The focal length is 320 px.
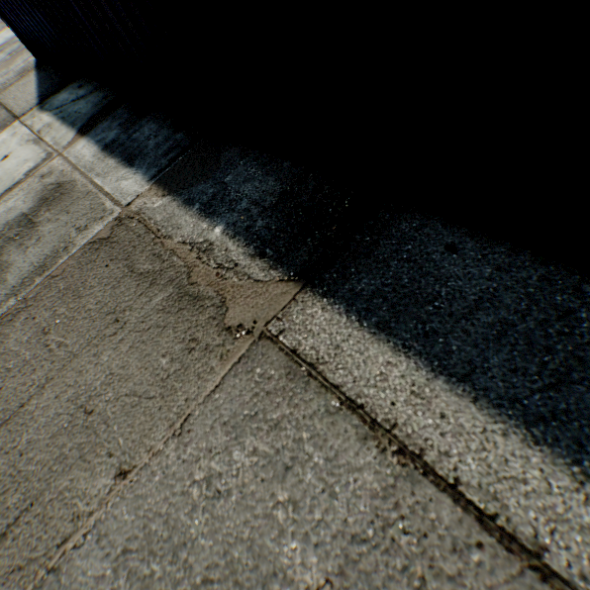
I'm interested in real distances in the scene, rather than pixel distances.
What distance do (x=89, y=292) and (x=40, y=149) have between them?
3.04 m

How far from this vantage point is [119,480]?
5.33 ft

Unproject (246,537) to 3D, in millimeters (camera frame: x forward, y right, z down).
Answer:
(1344, -204, 1029)

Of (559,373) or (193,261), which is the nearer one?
(559,373)

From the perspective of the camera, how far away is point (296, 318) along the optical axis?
180cm

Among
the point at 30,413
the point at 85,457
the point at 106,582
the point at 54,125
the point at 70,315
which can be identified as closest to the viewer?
the point at 106,582

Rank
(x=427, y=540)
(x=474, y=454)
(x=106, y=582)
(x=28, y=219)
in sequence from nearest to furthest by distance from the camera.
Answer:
(x=427, y=540) < (x=474, y=454) < (x=106, y=582) < (x=28, y=219)

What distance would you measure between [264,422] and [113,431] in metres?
0.91

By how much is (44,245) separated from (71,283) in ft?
2.53

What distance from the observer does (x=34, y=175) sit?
148 inches

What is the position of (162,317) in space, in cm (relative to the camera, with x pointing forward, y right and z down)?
(209, -87, 15)

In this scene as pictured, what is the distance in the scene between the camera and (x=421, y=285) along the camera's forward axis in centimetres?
168

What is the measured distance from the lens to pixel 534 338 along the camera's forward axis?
4.61 ft

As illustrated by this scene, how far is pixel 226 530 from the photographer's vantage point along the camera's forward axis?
1379mm

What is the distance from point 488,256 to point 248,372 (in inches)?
55.3

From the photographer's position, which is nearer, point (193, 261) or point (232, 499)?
point (232, 499)

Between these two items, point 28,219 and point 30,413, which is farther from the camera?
point 28,219

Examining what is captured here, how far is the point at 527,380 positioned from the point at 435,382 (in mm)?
360

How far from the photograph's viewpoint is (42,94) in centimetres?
525

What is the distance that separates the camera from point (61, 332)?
2.29 metres

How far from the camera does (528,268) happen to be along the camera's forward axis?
1.56 metres

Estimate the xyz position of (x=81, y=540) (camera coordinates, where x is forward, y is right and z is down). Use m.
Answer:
(1.53, -1.03, 1.19)

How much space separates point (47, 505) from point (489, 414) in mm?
2232
